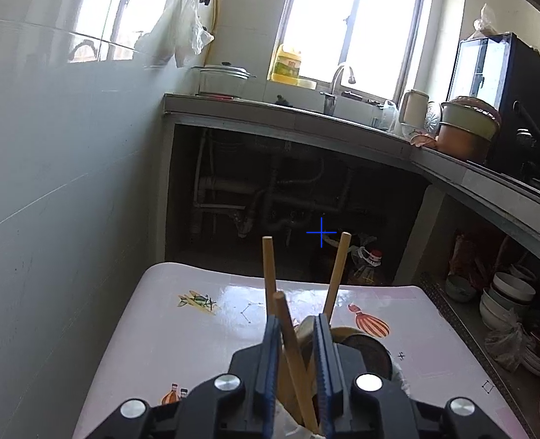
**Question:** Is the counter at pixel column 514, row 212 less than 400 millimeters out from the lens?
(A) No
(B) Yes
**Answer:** (A)

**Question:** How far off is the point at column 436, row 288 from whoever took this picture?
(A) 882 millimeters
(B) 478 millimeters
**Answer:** (A)

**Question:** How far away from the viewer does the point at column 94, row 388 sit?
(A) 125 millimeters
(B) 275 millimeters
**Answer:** (B)

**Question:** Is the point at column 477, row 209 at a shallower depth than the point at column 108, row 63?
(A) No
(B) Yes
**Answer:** (A)

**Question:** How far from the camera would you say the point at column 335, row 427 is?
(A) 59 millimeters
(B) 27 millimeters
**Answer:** (A)

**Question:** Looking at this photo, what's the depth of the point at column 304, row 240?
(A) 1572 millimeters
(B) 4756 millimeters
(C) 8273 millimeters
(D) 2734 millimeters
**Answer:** (A)

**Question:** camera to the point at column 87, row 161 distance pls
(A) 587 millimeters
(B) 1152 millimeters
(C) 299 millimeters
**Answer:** (A)

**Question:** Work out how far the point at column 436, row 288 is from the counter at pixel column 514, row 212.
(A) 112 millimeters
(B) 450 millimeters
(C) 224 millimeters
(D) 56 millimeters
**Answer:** (B)

